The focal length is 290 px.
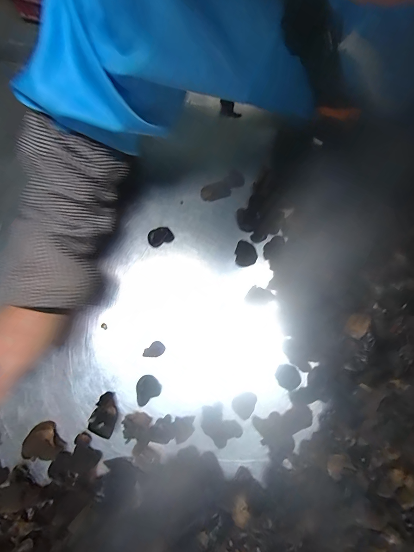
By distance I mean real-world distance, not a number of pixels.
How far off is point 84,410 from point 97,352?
75 millimetres

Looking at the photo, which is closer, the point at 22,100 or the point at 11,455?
the point at 22,100

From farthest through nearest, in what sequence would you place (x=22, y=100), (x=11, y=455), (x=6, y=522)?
(x=11, y=455) → (x=6, y=522) → (x=22, y=100)

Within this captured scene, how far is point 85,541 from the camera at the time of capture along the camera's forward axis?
32.7cm

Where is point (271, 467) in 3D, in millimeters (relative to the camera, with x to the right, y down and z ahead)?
(81, 243, 374)

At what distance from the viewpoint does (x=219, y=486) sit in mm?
364

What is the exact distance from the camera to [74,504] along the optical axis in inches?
13.71

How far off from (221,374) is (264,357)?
2.53 inches

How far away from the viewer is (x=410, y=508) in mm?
330

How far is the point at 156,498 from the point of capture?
1.159ft

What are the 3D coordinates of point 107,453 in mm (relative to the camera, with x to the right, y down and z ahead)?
(-128, 226, 377)

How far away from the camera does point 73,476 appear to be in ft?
1.196

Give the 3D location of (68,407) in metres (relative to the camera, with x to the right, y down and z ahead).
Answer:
(-0.183, 0.174, 0.390)

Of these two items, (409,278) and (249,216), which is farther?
(249,216)

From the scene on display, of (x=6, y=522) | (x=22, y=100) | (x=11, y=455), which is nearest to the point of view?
(x=22, y=100)

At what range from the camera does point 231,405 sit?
0.396 m

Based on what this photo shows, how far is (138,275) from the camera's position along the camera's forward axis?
1.383ft

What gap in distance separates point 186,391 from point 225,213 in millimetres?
258

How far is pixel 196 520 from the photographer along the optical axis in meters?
0.342

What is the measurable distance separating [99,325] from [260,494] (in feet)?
0.966

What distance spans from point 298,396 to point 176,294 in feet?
0.709

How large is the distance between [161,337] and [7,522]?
26.8 cm
